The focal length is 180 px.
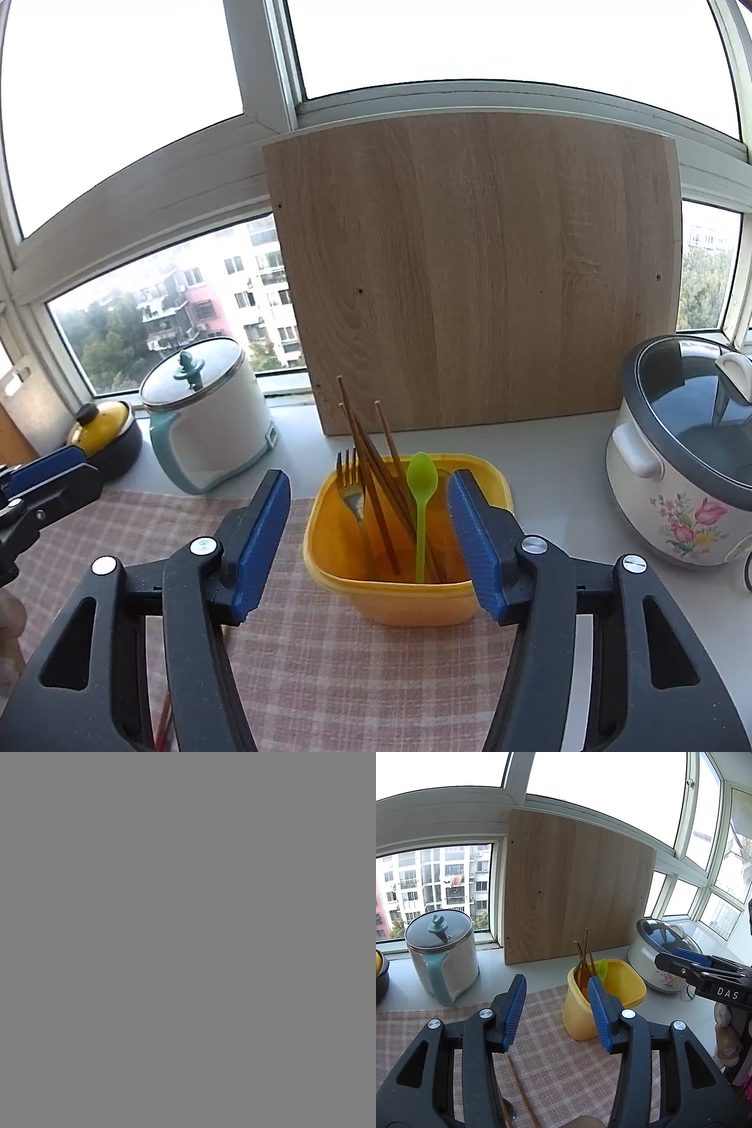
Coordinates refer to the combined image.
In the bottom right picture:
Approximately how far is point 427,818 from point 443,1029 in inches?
16.99

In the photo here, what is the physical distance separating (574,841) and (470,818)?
0.268 metres

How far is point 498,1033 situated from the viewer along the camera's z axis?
0.231ft

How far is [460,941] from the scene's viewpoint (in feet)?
1.002

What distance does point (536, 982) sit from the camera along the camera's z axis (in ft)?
1.496

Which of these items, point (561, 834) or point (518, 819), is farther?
point (561, 834)

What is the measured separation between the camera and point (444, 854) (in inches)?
14.03

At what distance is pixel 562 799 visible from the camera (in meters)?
0.416

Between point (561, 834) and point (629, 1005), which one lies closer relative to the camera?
point (629, 1005)

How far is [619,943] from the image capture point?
0.682 meters

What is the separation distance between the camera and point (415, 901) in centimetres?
37.8

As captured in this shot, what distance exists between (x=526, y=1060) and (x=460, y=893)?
0.466 m

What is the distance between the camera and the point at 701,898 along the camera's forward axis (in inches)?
47.60

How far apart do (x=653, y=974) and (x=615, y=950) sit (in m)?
0.213

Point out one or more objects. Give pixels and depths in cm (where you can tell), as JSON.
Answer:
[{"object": "pink checked cloth", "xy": [556, 1065], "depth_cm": 28.3}, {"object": "wooden chopstick", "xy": [523, 1093]}, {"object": "white-and-teal kettle", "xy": [445, 954], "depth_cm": 27.4}]

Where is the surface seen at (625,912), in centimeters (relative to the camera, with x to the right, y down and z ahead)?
(22.5, -9.8, 62.0)

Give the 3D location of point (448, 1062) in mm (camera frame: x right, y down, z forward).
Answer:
(-53, 58, 55)

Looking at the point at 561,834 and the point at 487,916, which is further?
the point at 487,916
